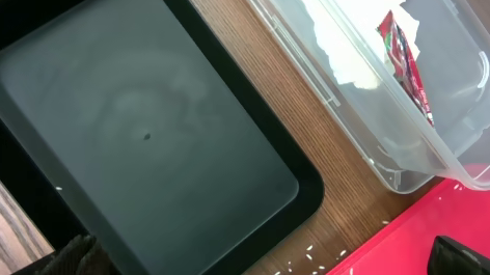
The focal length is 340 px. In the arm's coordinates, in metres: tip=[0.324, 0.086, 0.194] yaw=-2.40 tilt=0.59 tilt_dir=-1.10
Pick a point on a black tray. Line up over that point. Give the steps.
Black tray: pixel (143, 134)
Where the gripper would land: (225, 197)
Gap right in the picture ~ -0.070 m
Gap up in the picture ~ 0.054 m
Picture right, in the arm's axes = (cos(yaw), sin(yaw)) = (cos(-2.40), sin(-2.40)) = (-0.737, -0.675)
Picture up, in the arm's axes = (-sin(yaw), cos(yaw)) = (0.675, -0.737)
Move = gap right * picture right + gap up * picture up = -0.070 * (-0.737, -0.675) + 0.054 * (0.675, -0.737) = (0.088, 0.007) m
Goal = tip + move = (0.324, 0.086) + (0.088, 0.007) = (0.412, 0.093) m
Distance to move = sqrt(0.088**2 + 0.007**2) = 0.088 m
Lined up already (within 0.02 m)? 0.088 >= 0.02, so no
